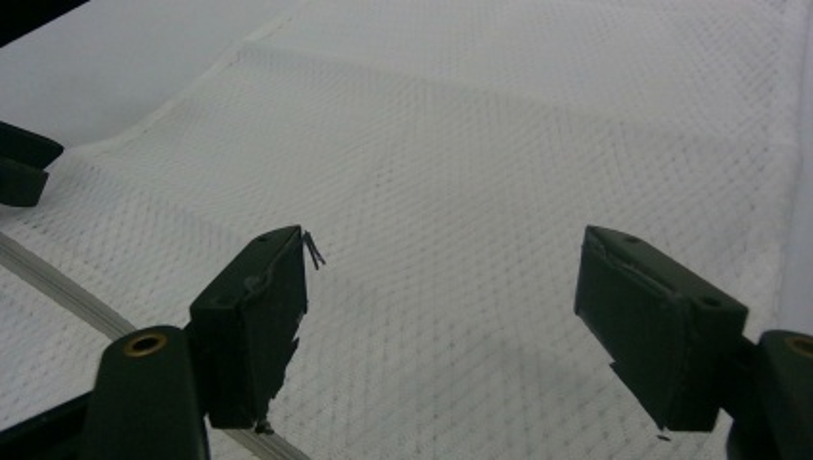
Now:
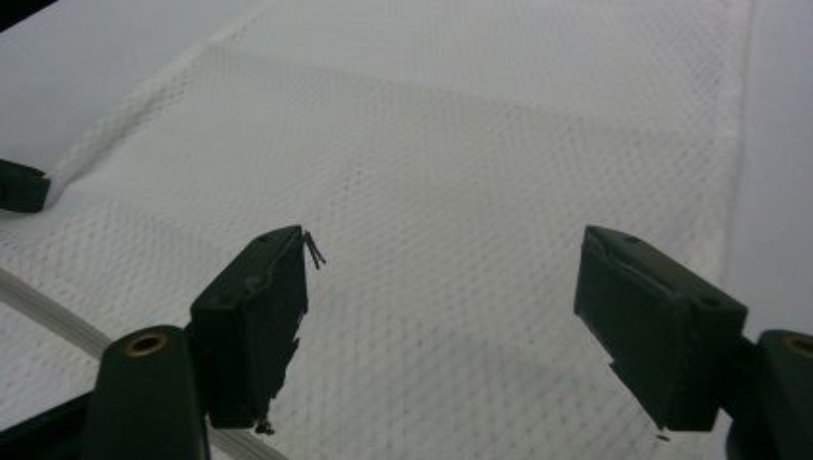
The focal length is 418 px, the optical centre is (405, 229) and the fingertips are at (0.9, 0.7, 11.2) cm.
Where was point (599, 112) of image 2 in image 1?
[642, 116]
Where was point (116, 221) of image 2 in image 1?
[146, 211]
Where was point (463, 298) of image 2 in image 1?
[497, 301]
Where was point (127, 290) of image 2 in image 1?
[154, 279]
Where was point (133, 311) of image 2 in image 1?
[158, 300]
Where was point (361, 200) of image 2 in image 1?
[392, 198]
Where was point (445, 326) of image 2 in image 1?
[478, 329]
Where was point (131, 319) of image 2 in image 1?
[155, 308]
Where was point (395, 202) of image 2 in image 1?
[427, 201]
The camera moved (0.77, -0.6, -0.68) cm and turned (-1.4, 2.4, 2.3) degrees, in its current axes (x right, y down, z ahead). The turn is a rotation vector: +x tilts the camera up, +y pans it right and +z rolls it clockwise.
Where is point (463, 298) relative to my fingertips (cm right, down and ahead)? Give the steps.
Match in image 1: (497, 301)
Lens distortion: small
With the camera's turn undone = (497, 301) rotated by (1.4, -2.4, -2.3) degrees = (481, 287)
Shift in x = 481 − 463 = 18 px
Pixels from centre = 481 − 405 = 76 px
Depth = (focal length × move right − pixels from centre × move ahead) ÷ shift = (418 × 0.77 − 76 × (-0.68)) ÷ 18 = (321.86 − (-51.68)) ÷ 18 = 373.54 ÷ 18 = 20.8 cm
Right of the camera = (x − centre x) × depth ÷ focal length = (463 − 405) × 20.8 ÷ 418 = 2.9 cm
Down from the camera = (y − centre y) × depth ÷ focal length = (298 − 229) × 20.8 ÷ 418 = 3.4 cm
Offset = (right, down, depth) − fingertips = (2.9, 3.4, 20.8) − (0.9, 0.7, 11.2) = (2.0, 2.7, 9.6) cm
Between the fingers? no
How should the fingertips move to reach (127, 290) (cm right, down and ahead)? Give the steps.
Match in image 1: (154, 279)
Lens distortion: small, but the shift is too small to rely on once the turn is undone
Depth ≈ 22.3 cm
Right of the camera ≈ -15.0 cm
Down from the camera ≈ 3.3 cm
Offset = (right, down, depth) − fingertips = (-15.0, 3.3, 22.3) − (0.9, 0.7, 11.2) = (-15.9, 2.6, 11.1) cm
Between the fingers? no
